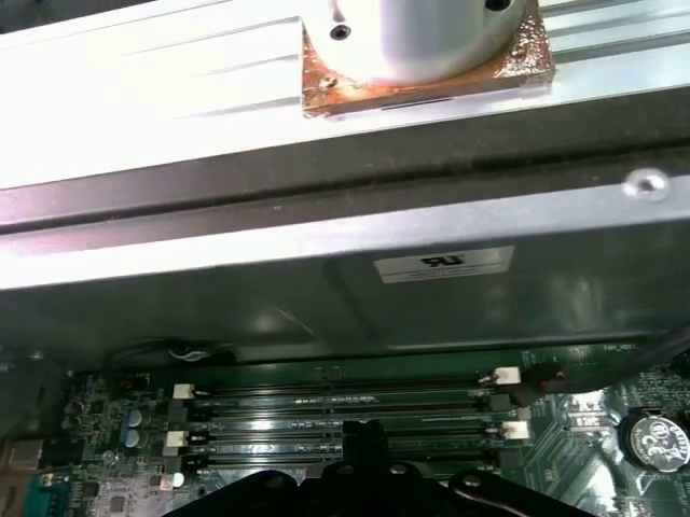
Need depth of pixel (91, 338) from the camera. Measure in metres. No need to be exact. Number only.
0.16
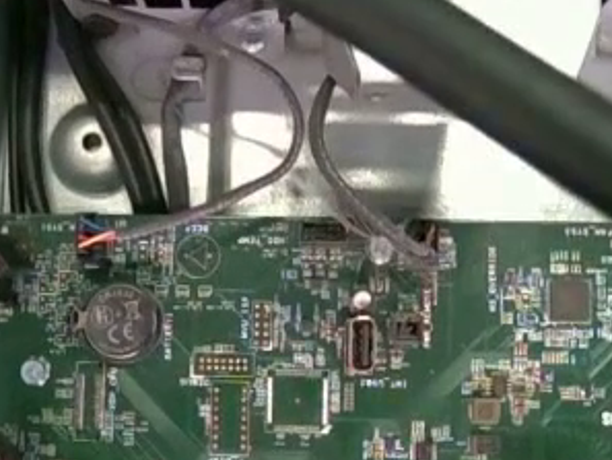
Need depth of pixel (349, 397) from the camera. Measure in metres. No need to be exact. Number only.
0.22
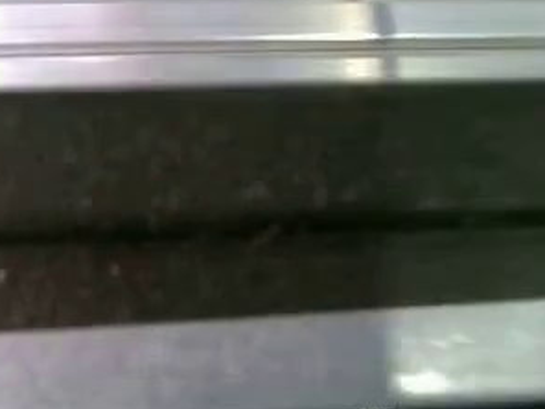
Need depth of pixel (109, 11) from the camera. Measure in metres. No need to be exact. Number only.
0.20
